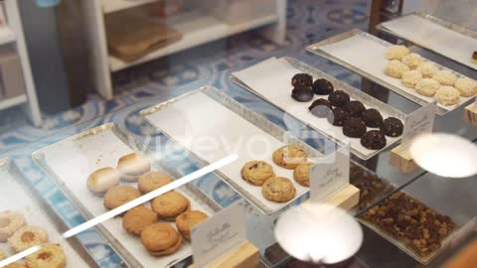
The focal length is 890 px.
Of the rectangular silver tray located at column 251, row 120 and the golden brown cookie located at column 27, row 238, the one farther from the camera is the rectangular silver tray.
The vector from the metal serving tray located at column 216, row 130 to the label card located at column 330, row 174 has a length of 0.8 feet.
As far as I can tell, the metal serving tray located at column 216, row 130 is 5.1 feet from the camera.
Comparing pixel column 37, row 182 and pixel column 241, row 80, the more distant object is pixel column 241, row 80.
Pixel column 390, row 98 is at a depth of 5.4 feet.
